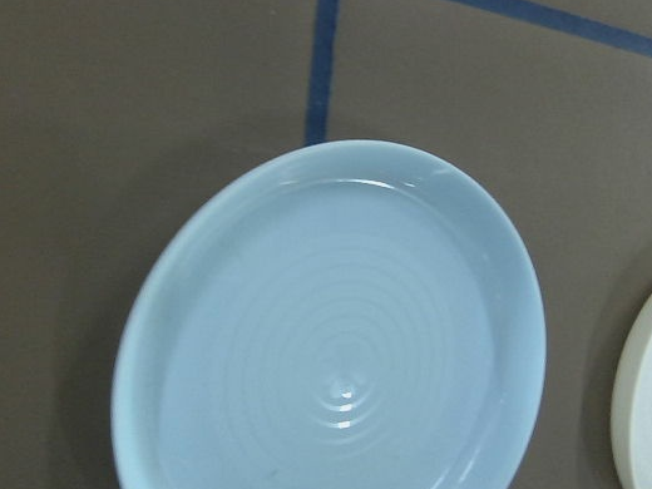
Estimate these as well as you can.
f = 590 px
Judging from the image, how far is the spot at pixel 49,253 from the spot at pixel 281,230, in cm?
Just about 8.4 centimeters.
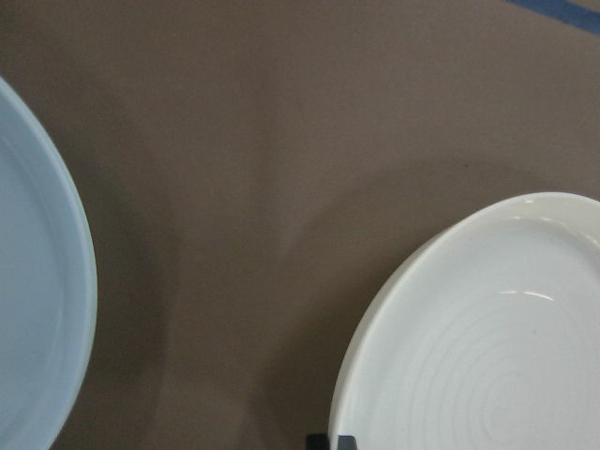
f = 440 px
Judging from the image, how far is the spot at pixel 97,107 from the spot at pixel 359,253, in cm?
Just about 12.5 centimeters.
